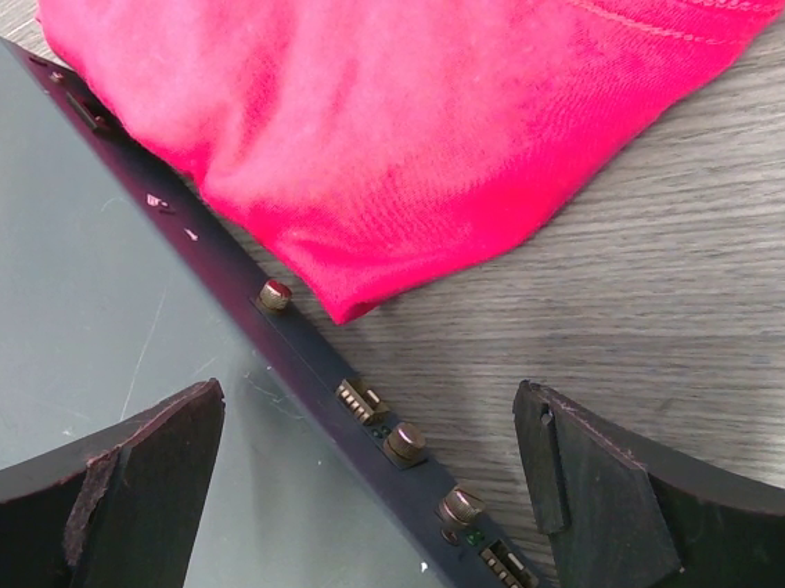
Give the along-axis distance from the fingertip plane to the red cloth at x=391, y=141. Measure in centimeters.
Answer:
Around 7.0 centimetres
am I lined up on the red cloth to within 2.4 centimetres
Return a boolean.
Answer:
False
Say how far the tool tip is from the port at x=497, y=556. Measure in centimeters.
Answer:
Around 5.5 centimetres
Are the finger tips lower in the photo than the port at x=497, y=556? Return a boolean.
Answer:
False
